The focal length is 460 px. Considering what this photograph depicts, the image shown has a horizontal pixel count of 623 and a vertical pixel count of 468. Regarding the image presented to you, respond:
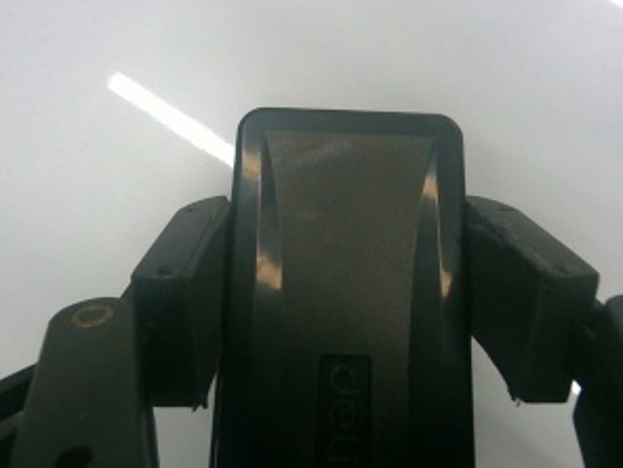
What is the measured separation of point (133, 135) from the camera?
135mm

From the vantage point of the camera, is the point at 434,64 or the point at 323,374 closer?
the point at 323,374

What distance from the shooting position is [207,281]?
0.249 feet

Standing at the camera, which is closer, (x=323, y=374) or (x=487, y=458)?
(x=323, y=374)

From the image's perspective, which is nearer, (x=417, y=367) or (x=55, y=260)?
(x=417, y=367)

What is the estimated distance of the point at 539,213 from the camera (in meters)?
0.13

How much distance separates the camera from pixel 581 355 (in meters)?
0.07

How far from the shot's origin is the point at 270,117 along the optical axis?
9.2cm

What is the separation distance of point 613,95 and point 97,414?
0.511ft

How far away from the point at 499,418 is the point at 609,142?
3.38 inches

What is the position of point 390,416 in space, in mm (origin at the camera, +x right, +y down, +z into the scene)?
(13, 31, 77)

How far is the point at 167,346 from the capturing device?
7.0 cm

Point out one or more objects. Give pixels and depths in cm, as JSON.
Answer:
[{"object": "black eraser", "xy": [350, 195], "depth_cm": 8.7}]

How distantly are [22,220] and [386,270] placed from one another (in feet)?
0.35

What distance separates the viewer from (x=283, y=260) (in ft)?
0.28

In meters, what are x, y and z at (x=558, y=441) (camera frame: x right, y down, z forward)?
(0.065, 0.054, 0.119)

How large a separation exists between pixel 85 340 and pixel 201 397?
0.072ft

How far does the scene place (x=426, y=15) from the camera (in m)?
0.14
